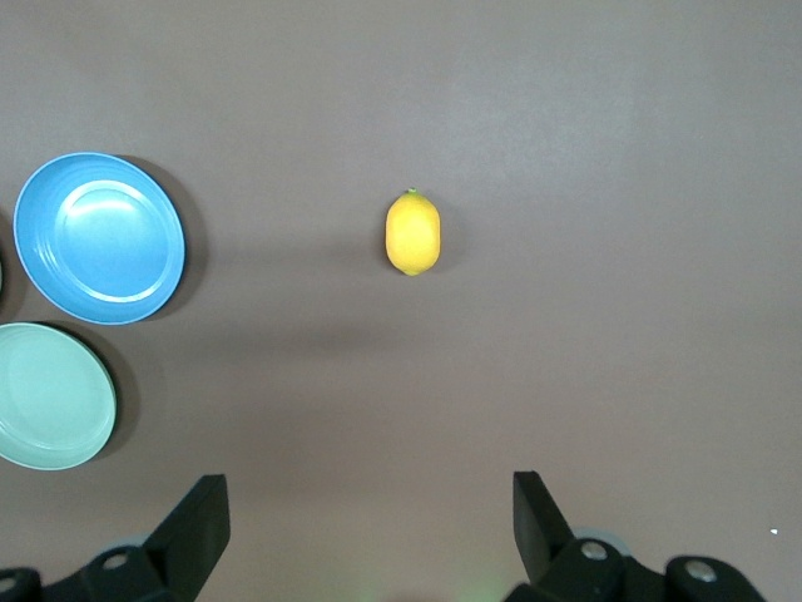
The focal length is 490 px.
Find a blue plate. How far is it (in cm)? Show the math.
Position in the image: (98, 237)
Edges: (34, 173), (163, 303)
Apparent span = √((163 − 34)² + (303 − 173)²) = 183 px
Physical span ≈ 19.8 cm
Depth = focal length × physical span / apparent span = 490 × 19.8 / 183 = 53.0 cm
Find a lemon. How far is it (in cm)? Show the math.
Position in the image: (414, 218)
Edges: (412, 188), (412, 275)
Apparent span = 275 − 188 = 87 px
Physical span ≈ 9.2 cm
Depth = focal length × physical span / apparent span = 490 × 9.2 / 87 = 51.8 cm
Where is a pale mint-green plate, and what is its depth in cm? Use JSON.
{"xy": [57, 389], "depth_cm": 61.1}
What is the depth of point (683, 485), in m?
0.61
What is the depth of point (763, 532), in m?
0.62
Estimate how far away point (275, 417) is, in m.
0.62
